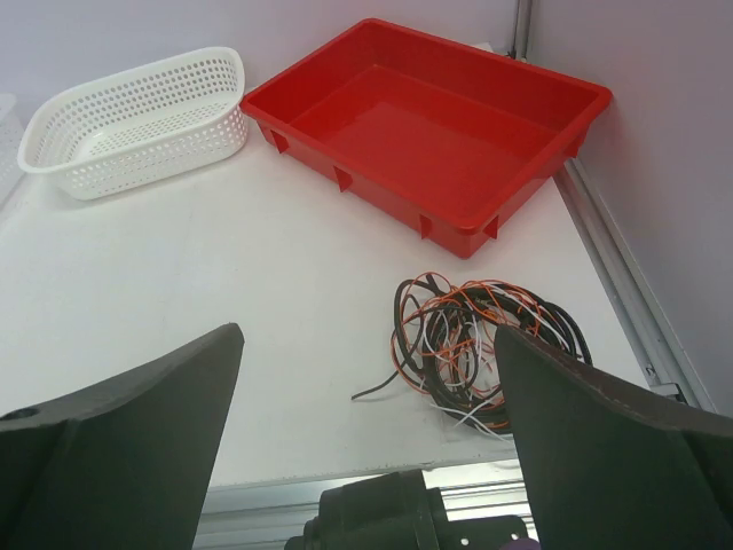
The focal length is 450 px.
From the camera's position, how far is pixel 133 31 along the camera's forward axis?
771mm

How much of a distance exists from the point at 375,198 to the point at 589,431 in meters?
0.52

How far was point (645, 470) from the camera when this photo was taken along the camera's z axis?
6.8 cm

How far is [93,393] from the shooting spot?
0.281 ft

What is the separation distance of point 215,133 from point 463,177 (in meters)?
0.37

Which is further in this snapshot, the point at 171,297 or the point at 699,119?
the point at 171,297

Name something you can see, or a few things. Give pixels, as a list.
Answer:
- cables [470,345]

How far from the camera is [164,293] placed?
1.899ft

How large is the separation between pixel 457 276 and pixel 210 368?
434 mm

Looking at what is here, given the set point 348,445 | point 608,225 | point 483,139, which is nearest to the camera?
point 348,445

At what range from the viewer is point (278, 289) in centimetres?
55.3

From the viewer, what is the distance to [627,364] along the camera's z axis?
44.1 centimetres

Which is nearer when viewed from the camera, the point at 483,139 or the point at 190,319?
the point at 190,319

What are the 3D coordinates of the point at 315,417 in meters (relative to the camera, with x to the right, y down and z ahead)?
(-0.052, 0.147, 0.450)

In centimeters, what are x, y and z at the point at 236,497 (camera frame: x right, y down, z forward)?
(-12.4, 21.6, 42.0)

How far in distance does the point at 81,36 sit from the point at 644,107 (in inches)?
34.43

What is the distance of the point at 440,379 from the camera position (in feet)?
1.30

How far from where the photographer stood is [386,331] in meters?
0.49
